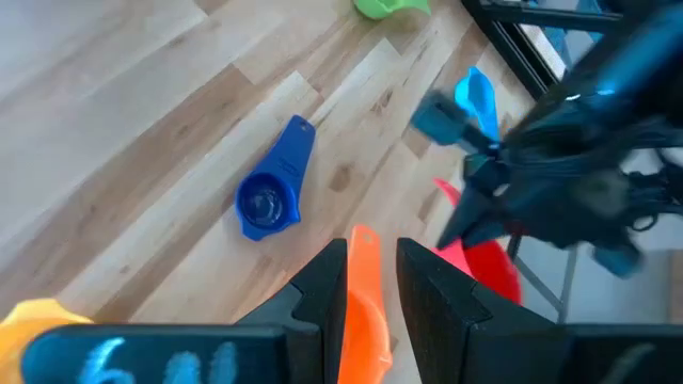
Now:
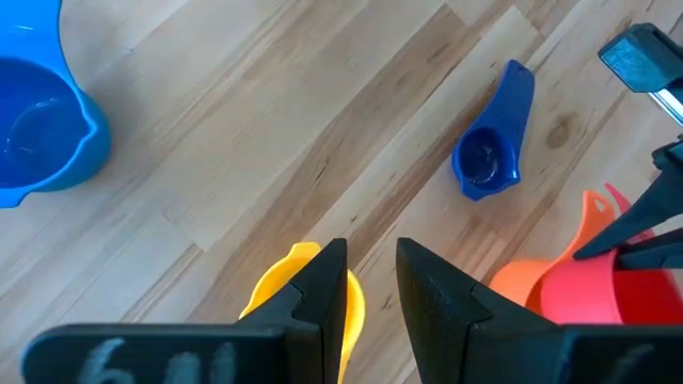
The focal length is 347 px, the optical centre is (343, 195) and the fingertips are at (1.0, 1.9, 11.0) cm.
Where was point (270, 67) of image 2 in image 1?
[26, 105]
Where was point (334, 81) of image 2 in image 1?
[107, 125]
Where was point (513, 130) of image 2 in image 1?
[293, 176]
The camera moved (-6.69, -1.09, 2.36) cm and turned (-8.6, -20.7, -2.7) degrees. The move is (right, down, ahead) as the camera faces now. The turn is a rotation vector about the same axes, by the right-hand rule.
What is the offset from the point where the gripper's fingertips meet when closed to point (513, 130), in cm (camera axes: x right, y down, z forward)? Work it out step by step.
Same point in image 1: (293, 176)
Lens distortion: small
With the camera's turn undone = (293, 176) rotated by (8.6, 20.7, 2.7) degrees = (423, 122)
Parallax in x = 423 − 513 = -90 px
Pixels from centre = 423 − 343 = 80 px
Depth = (focal length × move right − pixels from centre × move ahead) / parallax = (347 × (-6.69) − 80 × 2.36) / (-90) = (-2321.43 − 188.8) / (-90) = -2510.23 / (-90) = 27.9 cm
Right of the camera = (x − centre x) × depth / focal length = (513 − 343) × 27.9 / 347 = 13.7 cm
Down from the camera = (y − centre y) × depth / focal length = (130 − 195) × 27.9 / 347 = -5.2 cm
From the fingertips = (right, down, depth) − fingertips = (13.7, -5.2, 27.9) − (1.0, 1.9, 11.0) = (12.7, -7.1, 16.9) cm
Is that point where the fingertips would close? no
